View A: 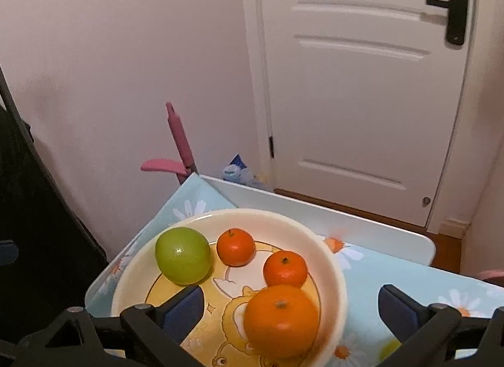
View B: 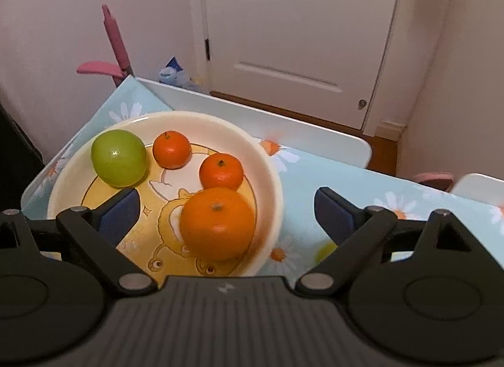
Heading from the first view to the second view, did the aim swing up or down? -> down
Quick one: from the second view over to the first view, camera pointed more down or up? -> up
